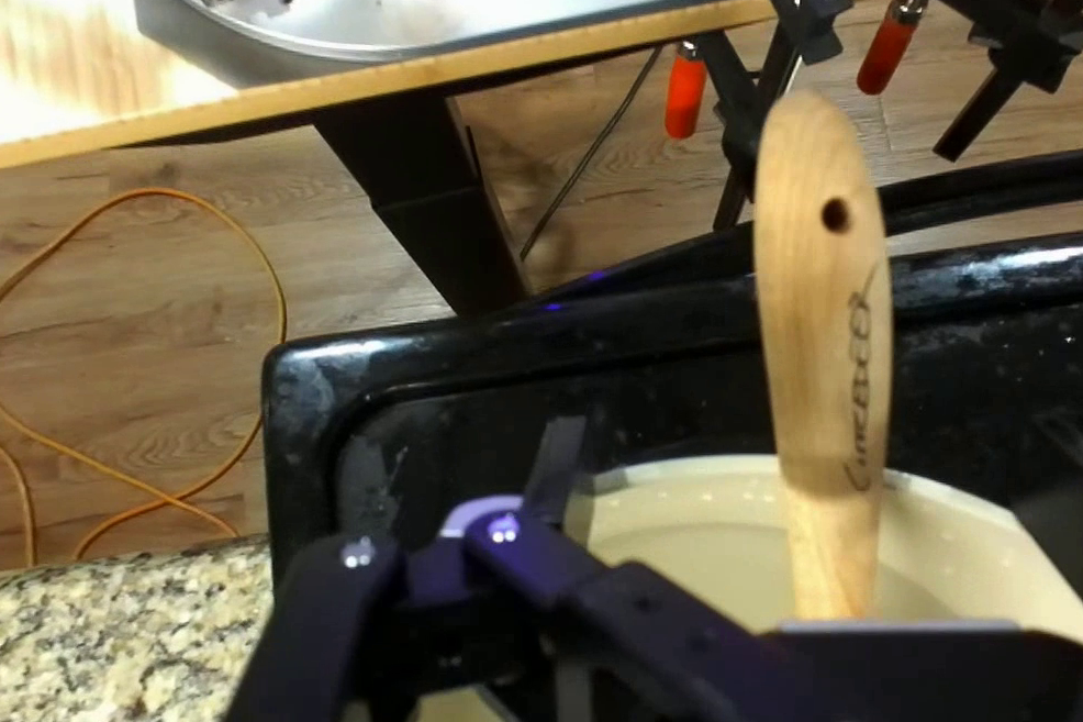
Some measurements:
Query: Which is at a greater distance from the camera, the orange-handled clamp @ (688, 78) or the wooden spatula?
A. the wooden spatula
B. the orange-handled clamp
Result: B
